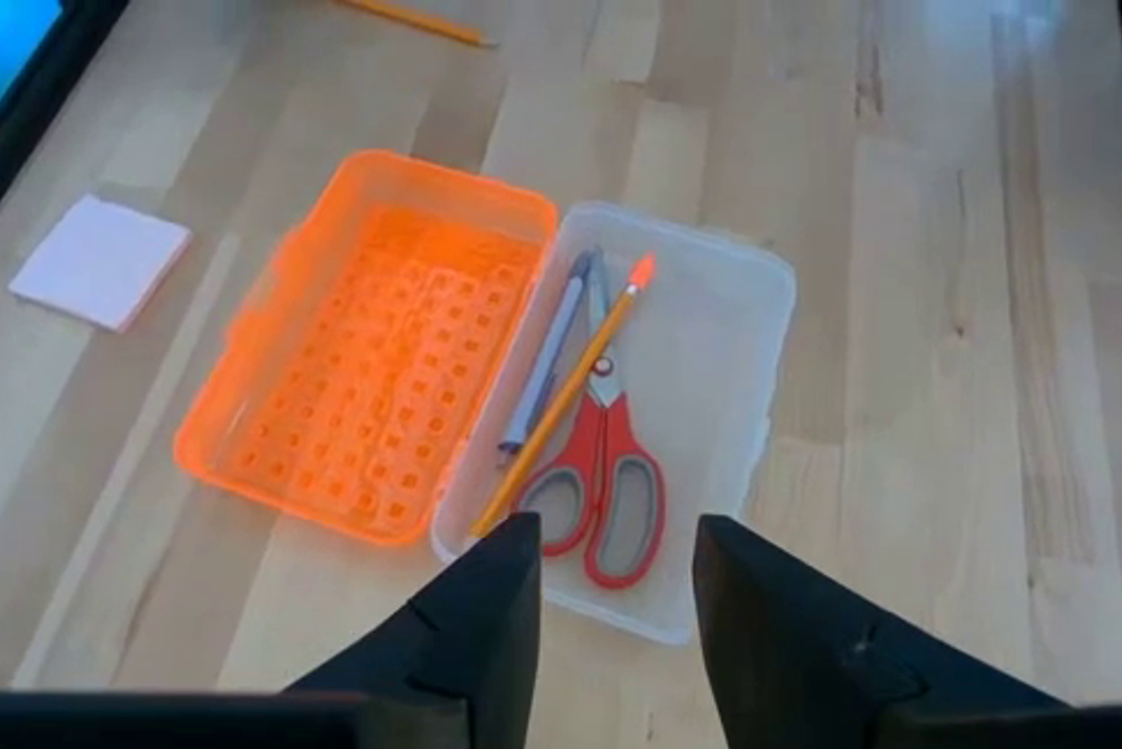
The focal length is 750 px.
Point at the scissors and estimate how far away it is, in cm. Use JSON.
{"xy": [603, 455], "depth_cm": 39.0}
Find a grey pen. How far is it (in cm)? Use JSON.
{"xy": [536, 386], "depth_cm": 40.0}
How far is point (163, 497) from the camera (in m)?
0.386
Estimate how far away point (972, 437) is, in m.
0.405
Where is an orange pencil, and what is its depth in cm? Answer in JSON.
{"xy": [645, 267], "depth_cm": 43.4}
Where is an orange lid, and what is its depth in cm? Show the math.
Pixel: (337, 406)
Endpoints: (259, 285), (486, 392)
Span in pixels = √((486 - 259)² + (392 - 285)²) = 251 px
Real span ≈ 14.5 cm
Depth = focal length · real span / span in pixels = 750 · 14.5 / 251 = 43.3 cm
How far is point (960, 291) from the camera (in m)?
0.445
